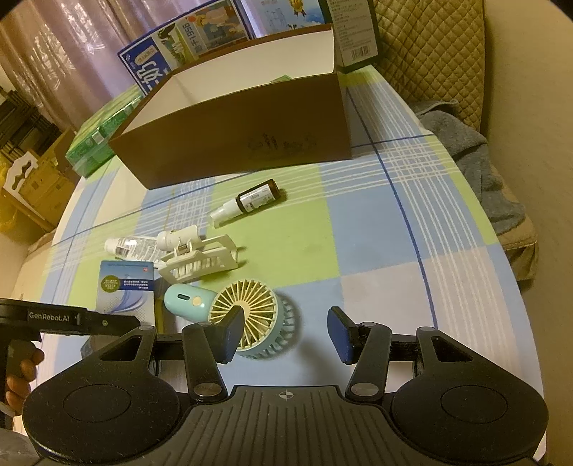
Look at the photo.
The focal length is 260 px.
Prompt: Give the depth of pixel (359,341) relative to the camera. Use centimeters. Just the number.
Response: 9.3

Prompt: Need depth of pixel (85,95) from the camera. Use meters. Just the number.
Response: 1.171

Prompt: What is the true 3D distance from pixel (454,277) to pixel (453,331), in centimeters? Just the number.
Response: 4.8

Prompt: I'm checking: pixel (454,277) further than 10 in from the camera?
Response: No

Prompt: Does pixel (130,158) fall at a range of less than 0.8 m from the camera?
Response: Yes

